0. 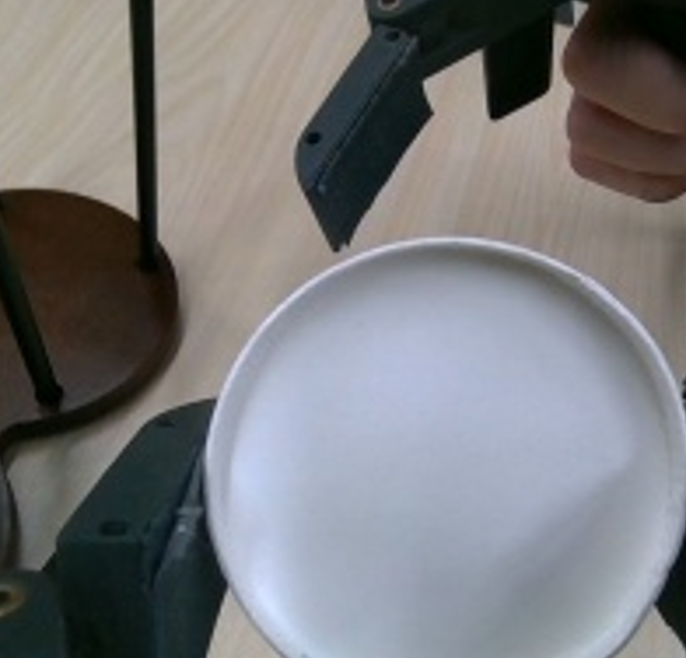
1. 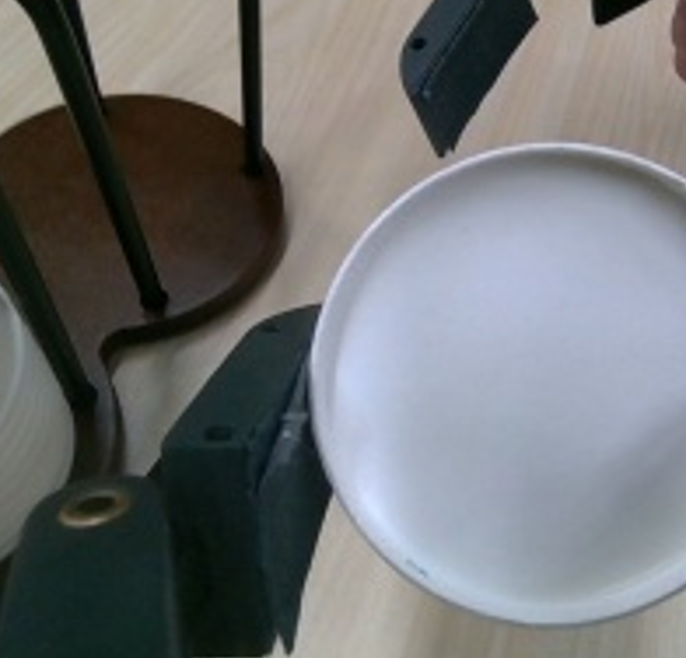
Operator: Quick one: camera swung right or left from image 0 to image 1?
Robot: left
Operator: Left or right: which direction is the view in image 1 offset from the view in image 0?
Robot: left
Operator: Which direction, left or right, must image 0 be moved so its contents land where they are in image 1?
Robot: right
